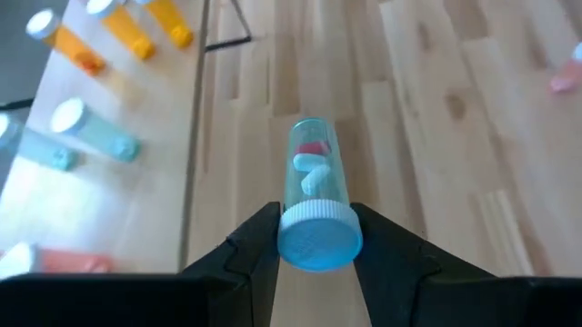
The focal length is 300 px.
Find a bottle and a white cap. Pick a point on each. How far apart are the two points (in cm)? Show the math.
Bottle: at (45, 28), depth ≈ 25.8 cm
White cap: at (320, 242), depth ≈ 8.6 cm
Difference in the image plane ≈ 26.8 cm
Depth difference = 25.8 − 8.6 = 17.2 cm
Straight-line distance = √(difference in the image plane² + depth difference²) = √(26.8² + 17.2²) = 31.8 cm
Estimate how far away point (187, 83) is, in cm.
27.6
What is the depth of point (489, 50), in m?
0.377
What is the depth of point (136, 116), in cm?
27.4
